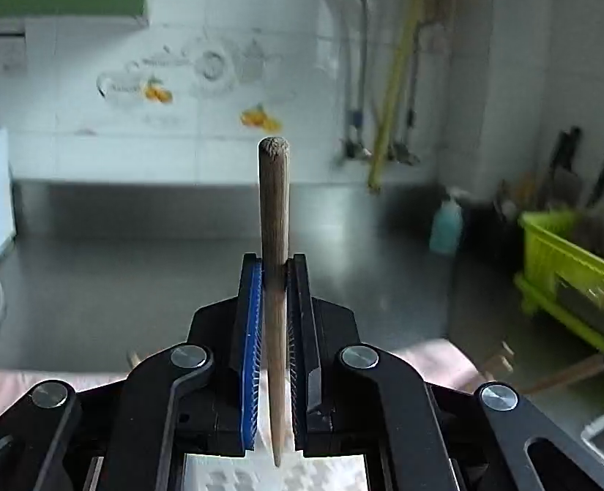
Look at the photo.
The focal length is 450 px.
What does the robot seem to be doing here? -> Holding a wooden stick in a kitchen
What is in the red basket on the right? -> The basket is yellow-green, not red.
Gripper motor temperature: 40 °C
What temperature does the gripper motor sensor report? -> The gripper motor temperature is 40 °C.
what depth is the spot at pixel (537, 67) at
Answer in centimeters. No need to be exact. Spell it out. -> One hundred one centimetres
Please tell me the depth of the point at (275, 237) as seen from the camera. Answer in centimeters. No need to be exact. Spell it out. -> Twelve centimetres
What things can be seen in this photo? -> A black gripper holding a wooden stick, a metal counter, a pink cloth, a green basket, a pump bottle, hanging utensils and a tiled wall.
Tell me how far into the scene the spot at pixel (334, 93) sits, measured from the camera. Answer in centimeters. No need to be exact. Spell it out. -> One hundred five centimetres
